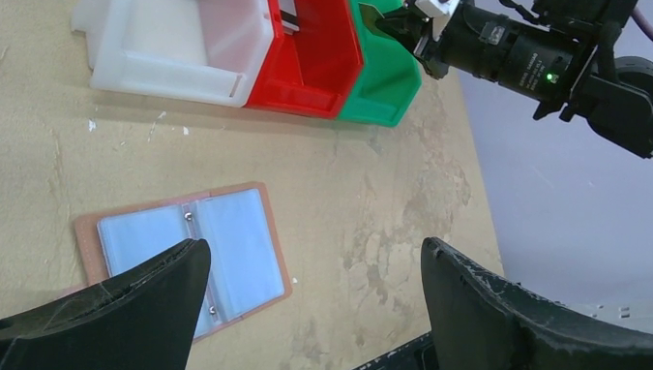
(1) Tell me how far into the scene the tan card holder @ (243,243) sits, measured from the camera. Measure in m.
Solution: 0.344
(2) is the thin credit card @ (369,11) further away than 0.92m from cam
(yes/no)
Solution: no
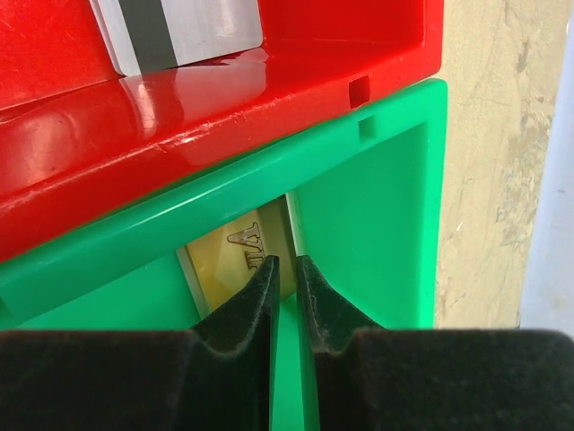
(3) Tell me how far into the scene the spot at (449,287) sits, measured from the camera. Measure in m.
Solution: 0.348
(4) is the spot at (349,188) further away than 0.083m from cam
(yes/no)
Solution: yes
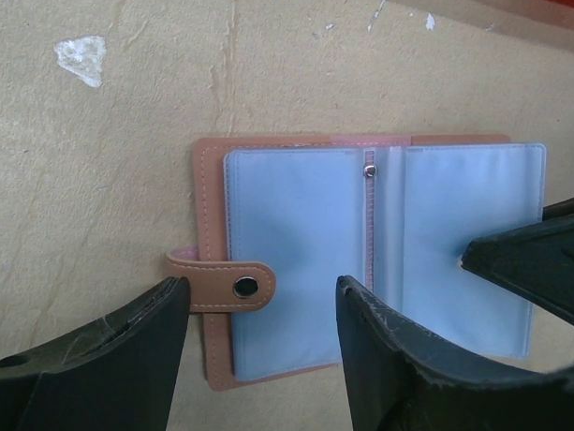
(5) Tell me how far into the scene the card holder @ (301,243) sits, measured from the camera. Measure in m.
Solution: 0.166
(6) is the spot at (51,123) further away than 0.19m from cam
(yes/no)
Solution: no
